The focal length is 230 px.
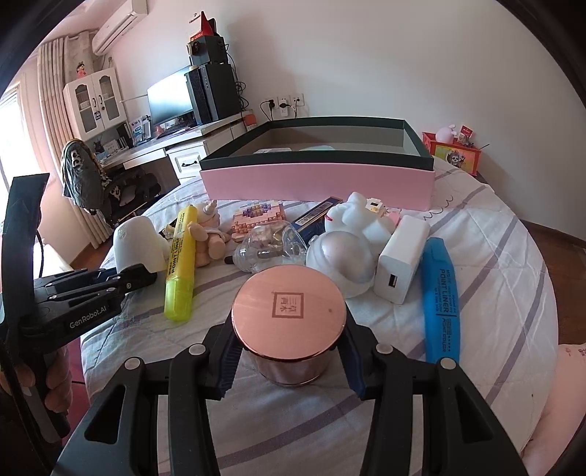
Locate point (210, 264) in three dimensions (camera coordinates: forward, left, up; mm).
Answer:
(188, 68, -12)

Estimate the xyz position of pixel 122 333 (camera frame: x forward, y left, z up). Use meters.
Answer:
(0.139, 0.135, -0.067)

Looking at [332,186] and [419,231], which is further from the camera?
[332,186]

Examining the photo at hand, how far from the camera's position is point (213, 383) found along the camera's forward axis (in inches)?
2.43

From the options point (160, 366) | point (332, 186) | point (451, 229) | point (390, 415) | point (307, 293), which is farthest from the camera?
point (332, 186)

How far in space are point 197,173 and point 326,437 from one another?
1.268 meters

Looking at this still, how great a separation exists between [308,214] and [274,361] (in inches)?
5.63

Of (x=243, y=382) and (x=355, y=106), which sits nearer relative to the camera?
(x=243, y=382)

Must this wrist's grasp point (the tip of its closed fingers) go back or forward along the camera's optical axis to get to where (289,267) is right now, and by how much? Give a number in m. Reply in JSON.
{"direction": "back", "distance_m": 0.025}

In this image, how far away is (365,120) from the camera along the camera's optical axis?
0.351m

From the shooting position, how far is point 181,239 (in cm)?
16.9

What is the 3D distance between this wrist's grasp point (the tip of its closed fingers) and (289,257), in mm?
42

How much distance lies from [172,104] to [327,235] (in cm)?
174.4

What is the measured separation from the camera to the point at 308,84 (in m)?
1.072

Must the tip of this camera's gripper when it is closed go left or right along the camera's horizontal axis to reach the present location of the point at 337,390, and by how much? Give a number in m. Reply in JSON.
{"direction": "right", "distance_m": 0.024}

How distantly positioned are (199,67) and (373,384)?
1.413 metres

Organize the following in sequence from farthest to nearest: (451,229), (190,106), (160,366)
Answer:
(190,106) > (451,229) > (160,366)

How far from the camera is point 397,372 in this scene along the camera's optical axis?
0.061 m

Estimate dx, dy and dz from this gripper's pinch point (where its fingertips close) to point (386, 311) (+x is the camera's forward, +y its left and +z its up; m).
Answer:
(0.000, -0.061, -0.002)

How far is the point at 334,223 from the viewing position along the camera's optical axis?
0.492 ft

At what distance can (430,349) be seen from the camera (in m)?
0.097

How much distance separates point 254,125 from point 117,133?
5.556ft

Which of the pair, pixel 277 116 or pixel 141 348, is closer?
pixel 141 348

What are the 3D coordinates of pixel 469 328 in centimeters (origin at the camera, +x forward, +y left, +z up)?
(10.2, -11.4, -4.9)

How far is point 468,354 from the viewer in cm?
9.0

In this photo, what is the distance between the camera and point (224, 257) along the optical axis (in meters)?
0.191

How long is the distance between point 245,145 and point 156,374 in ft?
1.199
